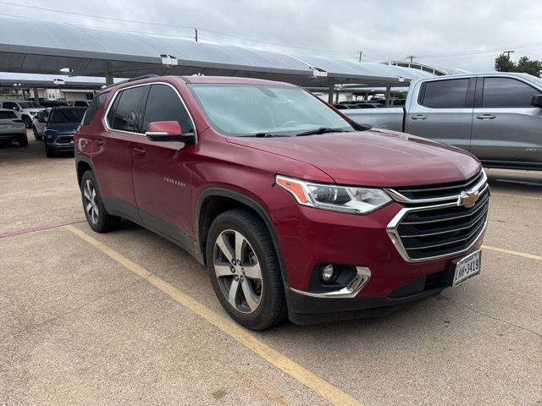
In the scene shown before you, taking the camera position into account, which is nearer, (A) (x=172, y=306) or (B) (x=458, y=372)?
(B) (x=458, y=372)

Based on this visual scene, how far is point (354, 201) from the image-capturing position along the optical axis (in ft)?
7.98

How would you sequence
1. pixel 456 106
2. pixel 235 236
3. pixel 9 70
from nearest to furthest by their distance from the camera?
pixel 235 236 < pixel 456 106 < pixel 9 70

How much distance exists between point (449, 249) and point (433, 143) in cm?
112

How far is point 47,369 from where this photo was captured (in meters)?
2.68

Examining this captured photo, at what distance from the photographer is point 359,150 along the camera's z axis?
284 cm

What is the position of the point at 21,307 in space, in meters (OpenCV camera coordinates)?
(-2.03, 0.85, 3.48)

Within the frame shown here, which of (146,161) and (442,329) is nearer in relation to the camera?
(442,329)

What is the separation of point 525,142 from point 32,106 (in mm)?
31132

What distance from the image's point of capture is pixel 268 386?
2.47 meters

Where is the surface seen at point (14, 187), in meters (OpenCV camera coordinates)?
(-5.39, -0.33, 9.02)

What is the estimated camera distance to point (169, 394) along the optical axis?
2.44 m

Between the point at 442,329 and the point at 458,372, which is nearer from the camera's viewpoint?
the point at 458,372

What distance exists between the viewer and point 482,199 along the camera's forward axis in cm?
302

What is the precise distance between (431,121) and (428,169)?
19.0 feet

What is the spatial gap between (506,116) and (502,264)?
13.2 feet

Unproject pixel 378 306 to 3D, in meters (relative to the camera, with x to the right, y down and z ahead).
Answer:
(0.64, 0.62, 2.55)

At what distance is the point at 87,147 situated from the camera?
5172mm

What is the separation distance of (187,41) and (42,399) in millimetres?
20006

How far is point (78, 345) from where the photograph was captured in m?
2.93

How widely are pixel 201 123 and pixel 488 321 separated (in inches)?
102

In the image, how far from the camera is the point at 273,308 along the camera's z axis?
2.76 metres

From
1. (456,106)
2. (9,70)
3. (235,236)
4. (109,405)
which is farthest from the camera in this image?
(9,70)
